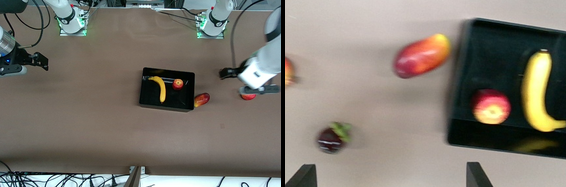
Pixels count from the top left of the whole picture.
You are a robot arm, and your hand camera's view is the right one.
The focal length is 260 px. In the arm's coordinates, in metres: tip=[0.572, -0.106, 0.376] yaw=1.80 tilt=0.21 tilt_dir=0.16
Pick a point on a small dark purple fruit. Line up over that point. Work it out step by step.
Small dark purple fruit: at (331, 138)
Spot straight below the gripper: (406, 55)
Error right in the image: about -0.163 m
Error up in the image: about -0.178 m
Image right, in the arm's axes = (cos(yaw), sin(yaw)) = (cos(1.80), sin(1.80)) = (-0.227, 0.974)
Image up, in the arm's axes = (-sin(yaw), cos(yaw)) = (-0.974, -0.227)
Move = error right * image right + error up * image up = -0.163 * (-0.227, 0.974) + (-0.178) * (-0.974, -0.227) = (0.210, -0.118) m
Goal = tip + move = (0.572, -0.106) + (0.210, -0.118) = (0.782, -0.224) m
Distance to move = sqrt(0.210^2 + (-0.118)^2) = 0.241 m
Lined up already (within 0.02 m)? 0.241 >= 0.02, so no
